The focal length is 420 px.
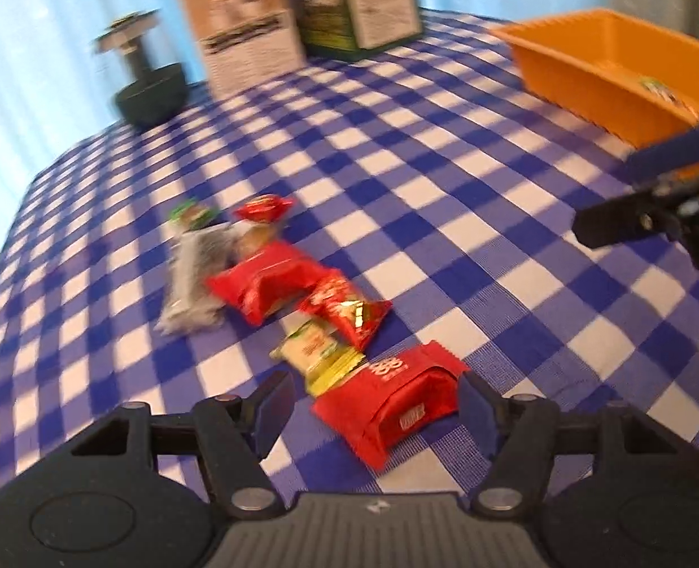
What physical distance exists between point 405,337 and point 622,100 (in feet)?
0.82

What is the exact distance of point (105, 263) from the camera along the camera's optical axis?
1.067ft

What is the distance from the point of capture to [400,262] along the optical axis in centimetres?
25.3

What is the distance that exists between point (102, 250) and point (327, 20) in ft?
1.33

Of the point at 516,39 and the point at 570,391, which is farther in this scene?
the point at 516,39

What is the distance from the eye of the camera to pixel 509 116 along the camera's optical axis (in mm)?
342

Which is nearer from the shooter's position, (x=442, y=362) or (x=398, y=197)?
(x=442, y=362)

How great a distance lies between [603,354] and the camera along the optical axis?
179mm

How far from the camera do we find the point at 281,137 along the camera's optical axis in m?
0.40

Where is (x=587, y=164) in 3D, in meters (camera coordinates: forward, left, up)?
(0.277, -0.181, 0.092)

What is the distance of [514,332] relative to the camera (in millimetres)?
203

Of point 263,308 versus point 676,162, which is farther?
point 263,308

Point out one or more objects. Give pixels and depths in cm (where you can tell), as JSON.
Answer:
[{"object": "yellow-green sweet", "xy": [315, 350], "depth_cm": 21.0}, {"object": "clear grey packet", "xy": [194, 269]}, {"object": "bigger red packet", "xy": [270, 280], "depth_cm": 22.9}, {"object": "red candy", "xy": [264, 208], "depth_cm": 27.8}, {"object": "small red sachet", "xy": [345, 310], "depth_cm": 21.6}]

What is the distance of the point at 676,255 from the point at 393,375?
193mm

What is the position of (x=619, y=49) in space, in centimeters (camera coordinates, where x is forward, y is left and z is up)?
(37.4, -32.2, 28.4)

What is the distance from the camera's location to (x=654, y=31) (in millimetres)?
317

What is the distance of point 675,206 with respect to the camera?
0.357ft

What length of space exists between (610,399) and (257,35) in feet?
1.87
